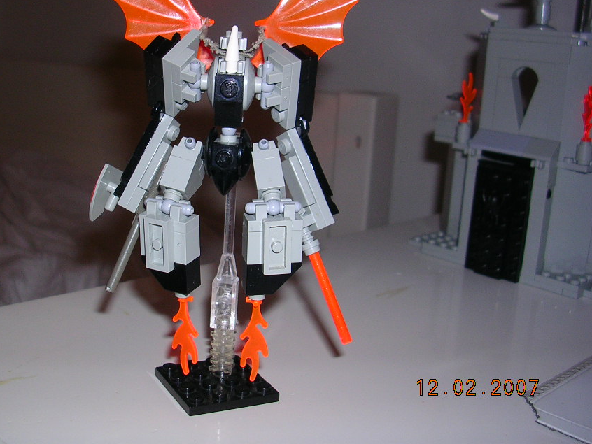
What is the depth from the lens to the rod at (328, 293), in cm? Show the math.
Opposite edges: (313, 253), (347, 344)
True size parallel to the image plane ≈ 2.9 cm
Size in pixels = √((347 − 313)² + (344 − 253)²) = 97 px
Focal length ≈ 790 px
Distance = focal length × true size ÷ size in pixels = 790 × 2.9 ÷ 97 = 23.6 cm
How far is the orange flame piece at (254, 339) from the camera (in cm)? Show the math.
Opposite edges: (254, 299), (254, 381)
True size parallel to the image plane ≈ 2.5 cm
Size in pixels = 381 − 299 = 82 px
Distance = focal length × true size ÷ size in pixels = 790 × 2.5 ÷ 82 = 24.1 cm
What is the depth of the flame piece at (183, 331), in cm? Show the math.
Opposite edges: (185, 297), (184, 374)
True size parallel to the image plane ≈ 2.5 cm
Size in pixels = √((185 − 184)² + (374 − 297)²) = 77 px
Distance = focal length × true size ÷ size in pixels = 790 × 2.5 ÷ 77 = 25.6 cm
